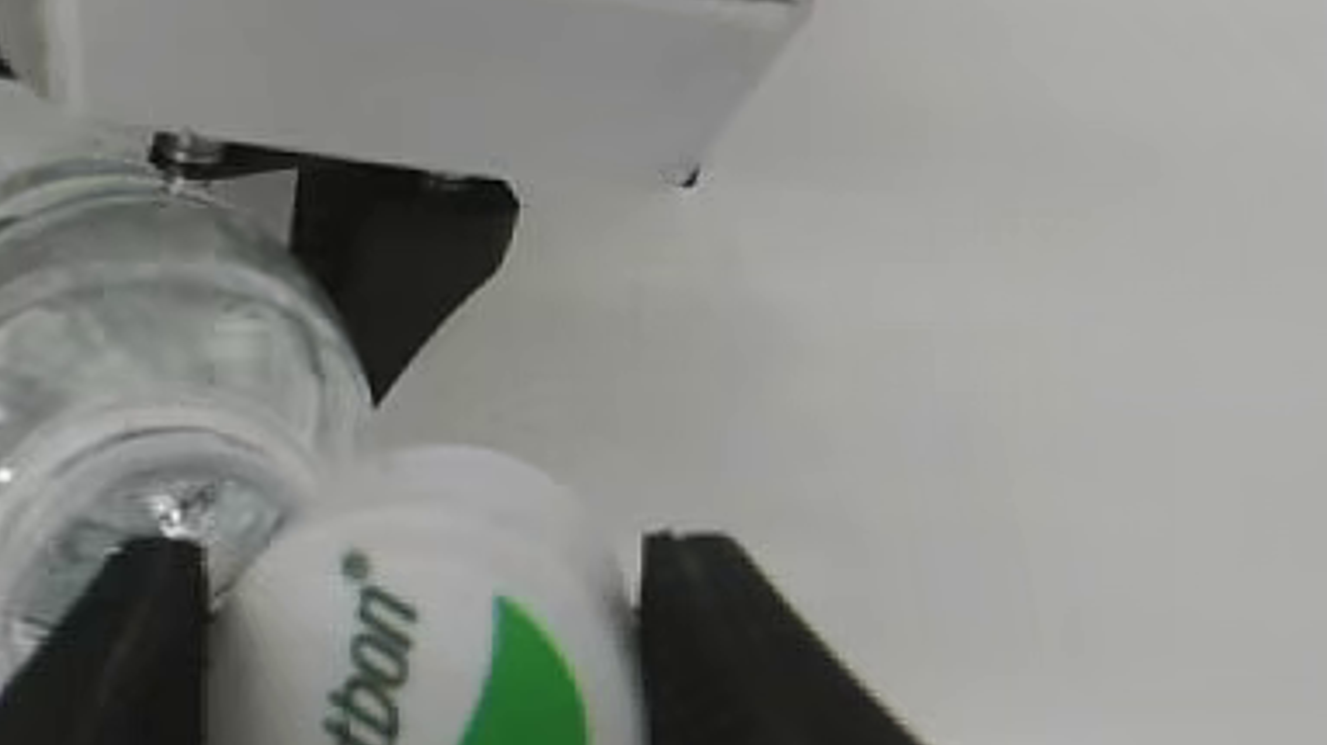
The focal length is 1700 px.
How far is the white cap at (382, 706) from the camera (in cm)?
11.1
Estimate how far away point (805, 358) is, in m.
0.321
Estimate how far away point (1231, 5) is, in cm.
32.7
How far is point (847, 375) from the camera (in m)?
0.322
